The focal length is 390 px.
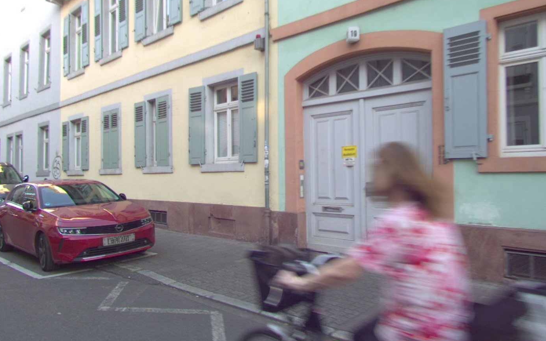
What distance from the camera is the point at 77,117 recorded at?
13.9m

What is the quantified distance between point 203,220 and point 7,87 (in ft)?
57.1

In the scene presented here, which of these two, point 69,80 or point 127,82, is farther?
point 69,80

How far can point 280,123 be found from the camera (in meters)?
7.43

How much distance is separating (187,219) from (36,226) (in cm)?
338

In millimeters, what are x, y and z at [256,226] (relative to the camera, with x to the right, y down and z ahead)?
(-338, 1083, 7762)

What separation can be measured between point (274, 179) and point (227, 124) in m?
2.12

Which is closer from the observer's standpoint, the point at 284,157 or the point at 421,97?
the point at 421,97

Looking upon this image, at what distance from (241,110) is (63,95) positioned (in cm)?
1011

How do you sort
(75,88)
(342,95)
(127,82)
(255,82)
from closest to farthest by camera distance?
(342,95)
(255,82)
(127,82)
(75,88)

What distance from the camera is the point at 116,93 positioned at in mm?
11902

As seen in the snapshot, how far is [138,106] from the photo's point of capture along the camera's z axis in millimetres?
10865

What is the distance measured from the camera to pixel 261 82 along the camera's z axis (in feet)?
25.5

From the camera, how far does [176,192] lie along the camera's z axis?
973cm

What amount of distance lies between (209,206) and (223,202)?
1.45 ft

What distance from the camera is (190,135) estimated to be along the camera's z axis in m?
9.24

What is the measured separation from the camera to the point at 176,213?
970 centimetres

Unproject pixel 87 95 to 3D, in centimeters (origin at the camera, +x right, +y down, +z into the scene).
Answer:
(-629, -248, 1330)

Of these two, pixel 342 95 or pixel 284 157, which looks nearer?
pixel 342 95

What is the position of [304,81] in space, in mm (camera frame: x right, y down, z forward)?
(584, -1619, 7294)

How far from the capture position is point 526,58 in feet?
16.0

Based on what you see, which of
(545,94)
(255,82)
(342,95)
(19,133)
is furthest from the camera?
(19,133)

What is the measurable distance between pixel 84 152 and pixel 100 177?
1.33 m
